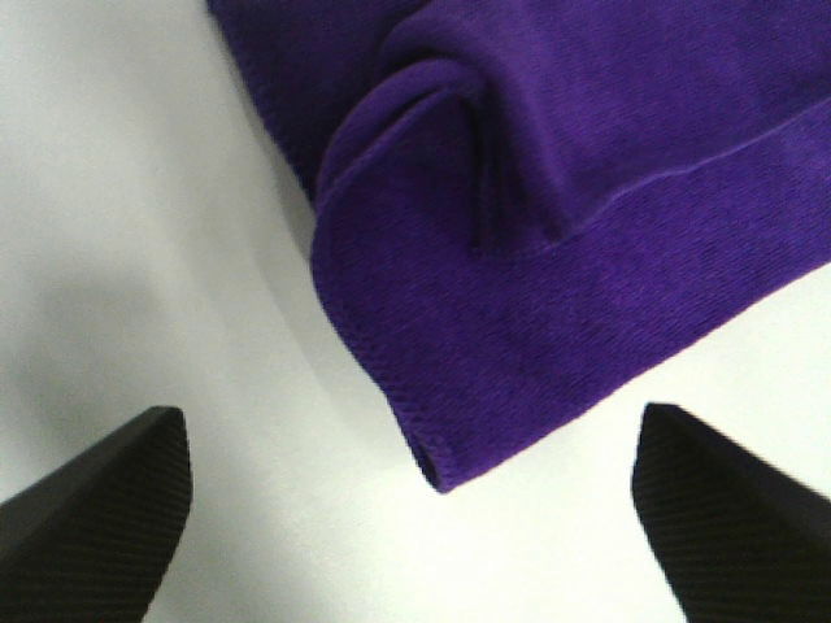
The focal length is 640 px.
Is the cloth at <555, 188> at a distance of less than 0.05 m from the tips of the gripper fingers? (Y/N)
N.
